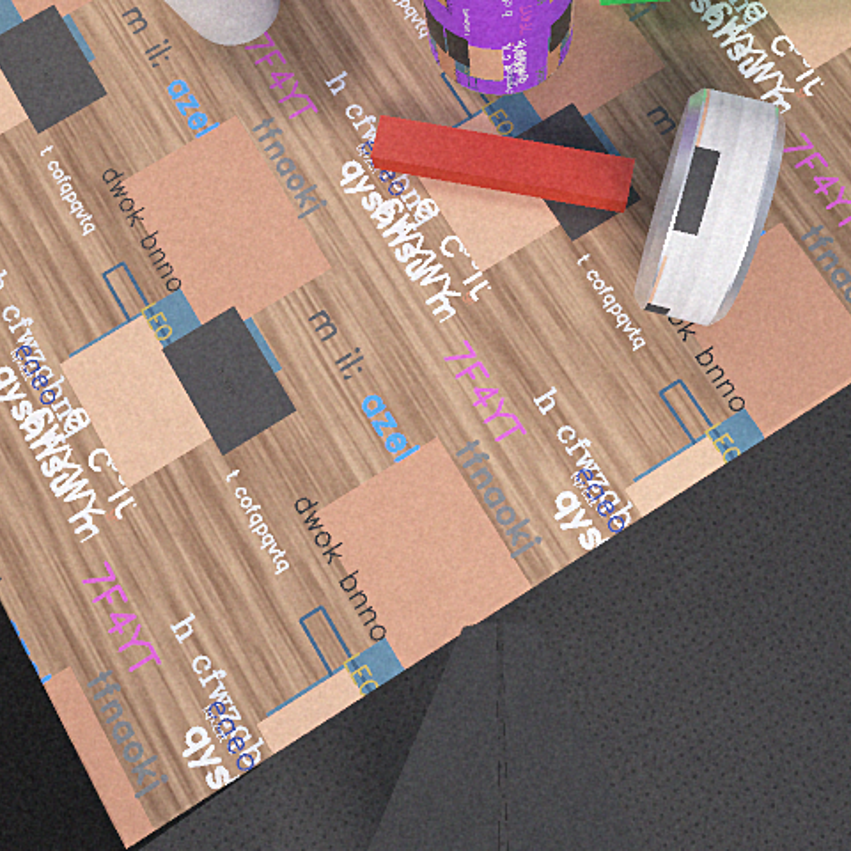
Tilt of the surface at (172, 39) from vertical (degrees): 90
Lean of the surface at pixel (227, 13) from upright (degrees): 9
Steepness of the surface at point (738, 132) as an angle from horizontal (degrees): 15
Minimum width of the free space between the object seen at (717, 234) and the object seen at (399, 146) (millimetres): 12
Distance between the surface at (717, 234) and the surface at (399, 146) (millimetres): 154
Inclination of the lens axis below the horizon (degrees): 78
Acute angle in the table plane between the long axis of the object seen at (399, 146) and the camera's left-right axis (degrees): 12
